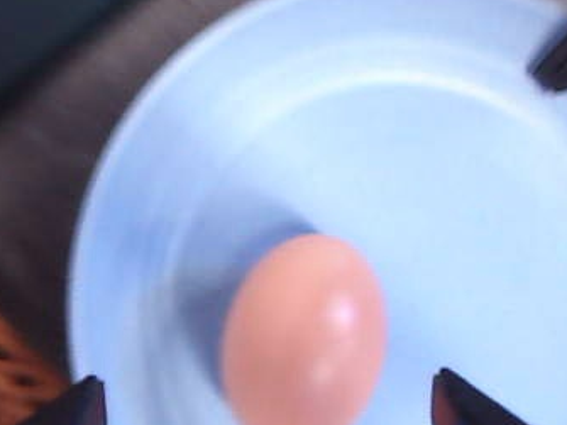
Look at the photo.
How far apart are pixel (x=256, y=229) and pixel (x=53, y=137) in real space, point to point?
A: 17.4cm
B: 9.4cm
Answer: B
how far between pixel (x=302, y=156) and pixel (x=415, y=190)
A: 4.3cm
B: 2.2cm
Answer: A
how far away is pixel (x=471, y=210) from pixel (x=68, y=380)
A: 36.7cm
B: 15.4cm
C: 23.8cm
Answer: B
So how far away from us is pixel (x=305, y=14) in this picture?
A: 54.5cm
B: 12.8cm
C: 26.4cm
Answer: C
